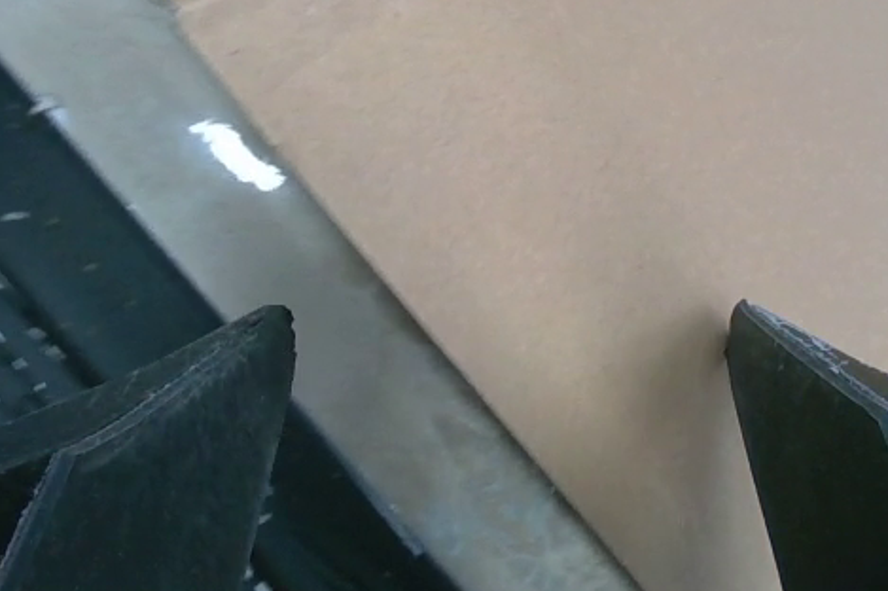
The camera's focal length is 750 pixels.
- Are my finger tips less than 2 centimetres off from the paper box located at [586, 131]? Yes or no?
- No.
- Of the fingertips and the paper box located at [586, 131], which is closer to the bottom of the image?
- The fingertips.
